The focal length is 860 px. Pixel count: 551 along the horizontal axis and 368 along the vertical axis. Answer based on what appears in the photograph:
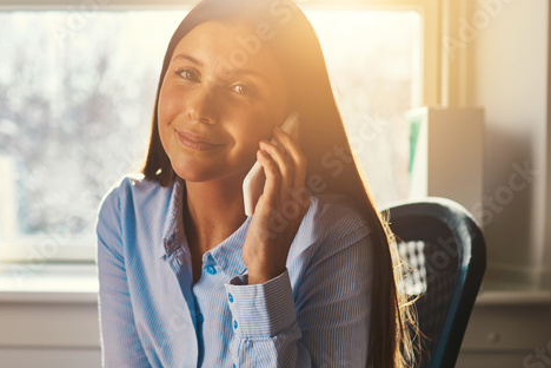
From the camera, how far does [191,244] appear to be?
1365 millimetres

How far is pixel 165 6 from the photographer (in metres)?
2.48

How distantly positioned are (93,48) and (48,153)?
33cm

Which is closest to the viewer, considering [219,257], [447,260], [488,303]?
[219,257]

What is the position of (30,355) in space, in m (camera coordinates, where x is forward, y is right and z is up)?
(2.18, -0.64, -0.45)

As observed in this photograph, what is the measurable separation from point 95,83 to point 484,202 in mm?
1134

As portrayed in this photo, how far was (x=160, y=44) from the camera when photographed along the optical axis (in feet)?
8.26

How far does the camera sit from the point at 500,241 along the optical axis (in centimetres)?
234

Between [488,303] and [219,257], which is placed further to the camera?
[488,303]

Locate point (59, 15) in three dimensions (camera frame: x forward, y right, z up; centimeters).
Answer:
(249, -63, 49)

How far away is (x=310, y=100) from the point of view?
4.39 ft

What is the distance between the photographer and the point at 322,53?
53.1 inches

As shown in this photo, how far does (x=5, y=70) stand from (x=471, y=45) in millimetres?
1345

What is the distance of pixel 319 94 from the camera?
1.34 meters

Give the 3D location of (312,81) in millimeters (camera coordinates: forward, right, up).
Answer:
(1334, 55, 155)

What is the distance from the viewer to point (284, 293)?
44.9 inches

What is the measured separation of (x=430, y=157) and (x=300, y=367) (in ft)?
3.61

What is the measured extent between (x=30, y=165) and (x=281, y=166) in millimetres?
1451

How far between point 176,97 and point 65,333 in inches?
43.4

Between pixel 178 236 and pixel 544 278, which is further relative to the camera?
pixel 544 278

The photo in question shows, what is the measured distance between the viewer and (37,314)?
7.09 feet

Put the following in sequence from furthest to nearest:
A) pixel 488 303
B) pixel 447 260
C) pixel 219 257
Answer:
pixel 488 303 → pixel 447 260 → pixel 219 257

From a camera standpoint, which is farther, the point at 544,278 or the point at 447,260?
the point at 544,278
